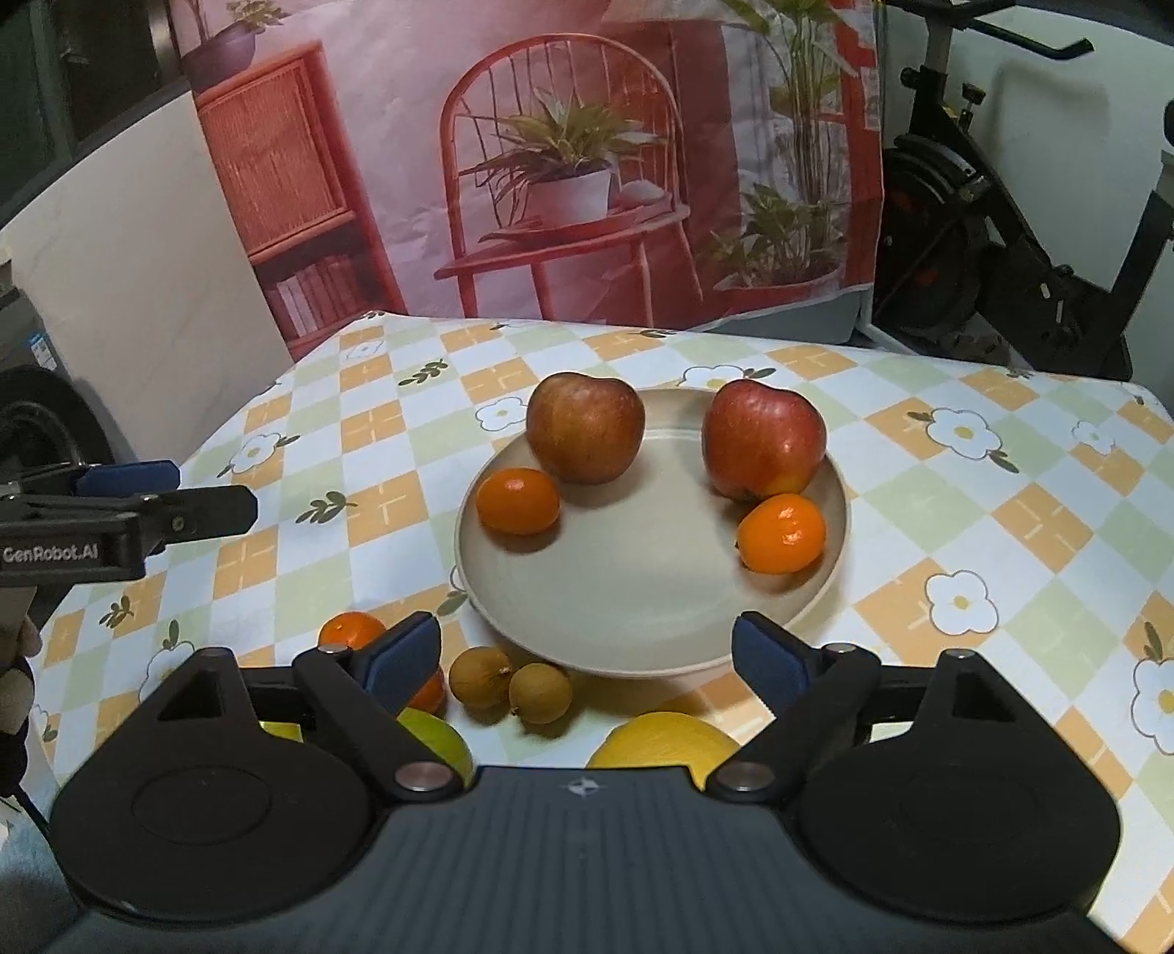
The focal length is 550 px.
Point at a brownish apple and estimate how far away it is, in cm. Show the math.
Position in the image: (585, 425)
Endpoints: (526, 420), (642, 438)
Apparent span = √((642 - 526)² + (438 - 420)²) = 117 px
Real span ≈ 6.2 cm
Distance from the camera = focal length · real span / apparent span = 550 · 6.2 / 117 = 29.1 cm
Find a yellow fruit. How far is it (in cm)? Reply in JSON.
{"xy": [540, 690], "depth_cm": 20.1}
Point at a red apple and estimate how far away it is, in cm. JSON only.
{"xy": [764, 439], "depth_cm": 24.2}
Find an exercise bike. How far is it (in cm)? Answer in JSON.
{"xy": [960, 253], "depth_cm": 90.1}
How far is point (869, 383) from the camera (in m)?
0.355
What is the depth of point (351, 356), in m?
0.540
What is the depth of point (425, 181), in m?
0.719
